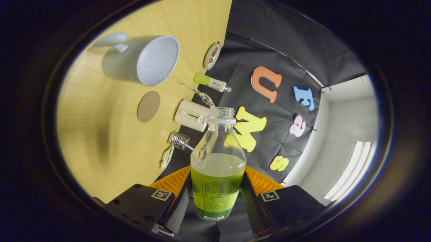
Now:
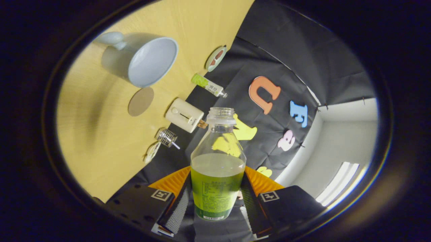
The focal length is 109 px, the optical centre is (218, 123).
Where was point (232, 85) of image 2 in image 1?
[234, 79]
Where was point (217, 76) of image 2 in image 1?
[218, 72]
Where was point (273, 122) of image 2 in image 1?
[281, 109]
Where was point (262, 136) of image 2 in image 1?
[272, 125]
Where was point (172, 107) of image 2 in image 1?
[180, 109]
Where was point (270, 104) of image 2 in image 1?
[275, 92]
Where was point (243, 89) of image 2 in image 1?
[245, 81]
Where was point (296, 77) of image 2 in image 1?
[293, 62]
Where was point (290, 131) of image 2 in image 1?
[299, 116]
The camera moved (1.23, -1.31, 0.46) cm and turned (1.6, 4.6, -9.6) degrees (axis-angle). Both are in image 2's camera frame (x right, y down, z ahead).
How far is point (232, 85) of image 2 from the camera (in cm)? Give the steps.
Same point in image 1: (234, 79)
Lens distortion: too large to triangulate
Depth ~ 80.6 cm
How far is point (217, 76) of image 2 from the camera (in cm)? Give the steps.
Same point in image 1: (218, 72)
Lens distortion: too large to triangulate
Depth ~ 76.8 cm
